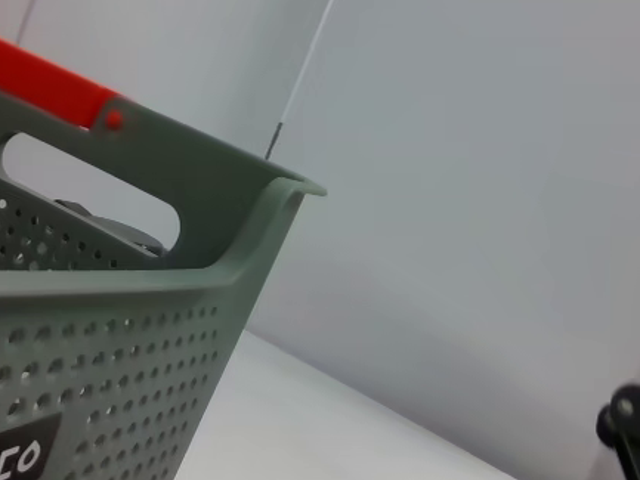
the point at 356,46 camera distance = 0.871 metres.
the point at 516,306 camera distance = 0.848 metres.
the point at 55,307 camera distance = 0.220 metres.
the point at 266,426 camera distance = 0.664 metres.
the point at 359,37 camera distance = 0.871 metres.
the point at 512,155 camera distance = 0.841 metres.
